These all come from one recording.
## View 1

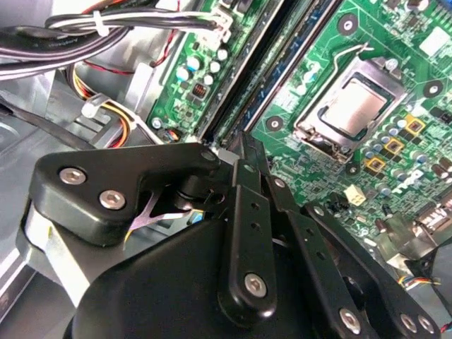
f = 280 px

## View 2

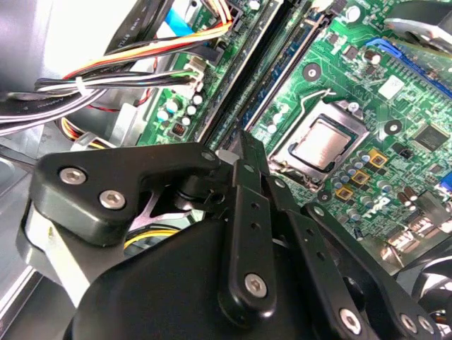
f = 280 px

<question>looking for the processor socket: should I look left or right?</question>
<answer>right</answer>
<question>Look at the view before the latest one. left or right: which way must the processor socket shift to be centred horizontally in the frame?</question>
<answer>left</answer>
